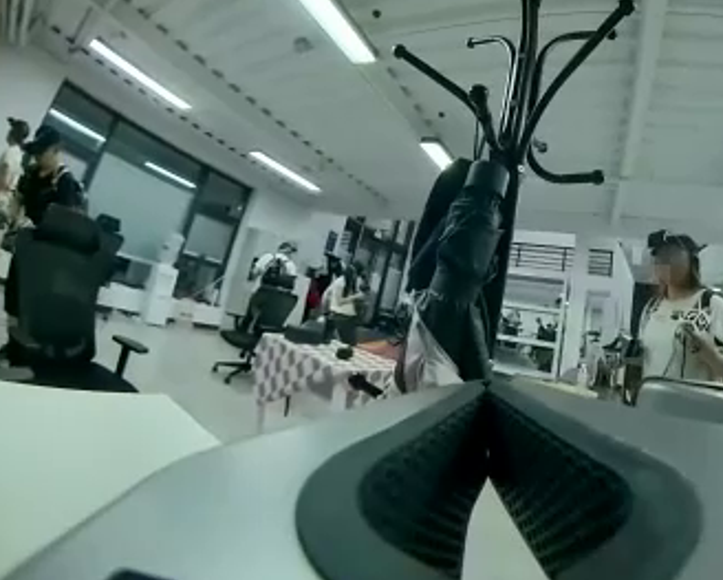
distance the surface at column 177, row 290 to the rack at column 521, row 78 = 5.63 m
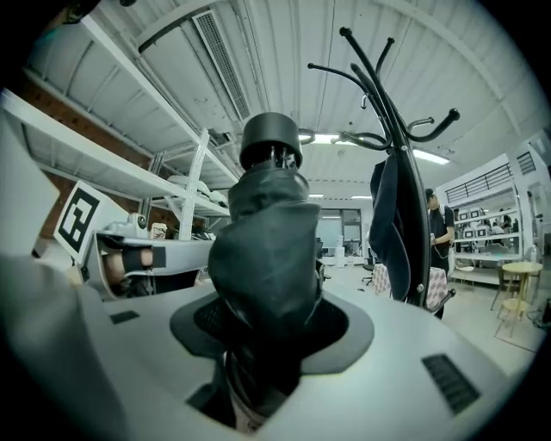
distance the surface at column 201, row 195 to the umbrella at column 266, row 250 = 1.13 m
